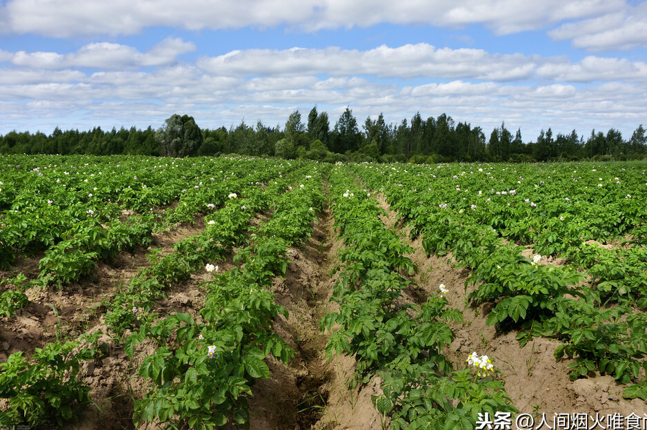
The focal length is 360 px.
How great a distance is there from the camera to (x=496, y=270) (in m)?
4.64

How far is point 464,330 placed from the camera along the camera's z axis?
5.36m

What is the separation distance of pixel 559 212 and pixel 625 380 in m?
5.95

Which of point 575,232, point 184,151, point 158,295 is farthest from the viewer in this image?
point 184,151

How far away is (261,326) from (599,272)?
442cm

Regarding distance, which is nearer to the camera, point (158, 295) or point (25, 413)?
point (25, 413)

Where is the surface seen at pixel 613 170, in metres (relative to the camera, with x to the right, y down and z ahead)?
(15.74, -2.44, 19.93)

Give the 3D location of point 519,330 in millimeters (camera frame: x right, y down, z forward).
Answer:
(2455, 1448, 4615)

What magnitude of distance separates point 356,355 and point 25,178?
471 inches

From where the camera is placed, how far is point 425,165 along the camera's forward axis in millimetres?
28033

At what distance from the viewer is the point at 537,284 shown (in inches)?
165

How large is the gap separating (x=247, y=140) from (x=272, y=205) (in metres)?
59.7

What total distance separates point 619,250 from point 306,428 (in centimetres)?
483

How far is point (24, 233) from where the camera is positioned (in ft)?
19.1

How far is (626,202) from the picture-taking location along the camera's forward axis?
25.8 ft

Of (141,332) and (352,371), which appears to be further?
(352,371)

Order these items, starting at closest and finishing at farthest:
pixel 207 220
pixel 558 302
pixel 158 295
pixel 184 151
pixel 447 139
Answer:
pixel 558 302 → pixel 158 295 → pixel 207 220 → pixel 184 151 → pixel 447 139

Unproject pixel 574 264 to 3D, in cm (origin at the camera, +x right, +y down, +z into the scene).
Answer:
(404, 78, 592)

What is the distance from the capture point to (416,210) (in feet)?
27.6

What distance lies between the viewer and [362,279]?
5094 mm

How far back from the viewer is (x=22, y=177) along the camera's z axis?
11136mm

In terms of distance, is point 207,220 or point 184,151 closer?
point 207,220

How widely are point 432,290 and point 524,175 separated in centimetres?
1364
